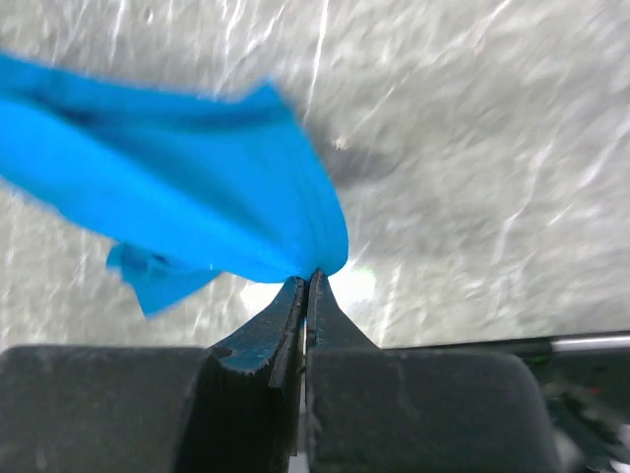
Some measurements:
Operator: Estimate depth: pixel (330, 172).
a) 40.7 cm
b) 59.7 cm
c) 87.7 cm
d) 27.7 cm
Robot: a
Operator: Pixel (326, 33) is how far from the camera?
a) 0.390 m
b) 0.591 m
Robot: a
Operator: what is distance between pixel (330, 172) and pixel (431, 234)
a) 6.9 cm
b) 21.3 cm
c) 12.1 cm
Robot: c
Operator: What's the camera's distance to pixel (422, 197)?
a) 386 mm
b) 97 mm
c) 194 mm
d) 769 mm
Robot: a
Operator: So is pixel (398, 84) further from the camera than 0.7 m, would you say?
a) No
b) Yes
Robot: a
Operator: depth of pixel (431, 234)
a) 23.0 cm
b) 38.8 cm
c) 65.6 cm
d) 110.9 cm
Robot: b
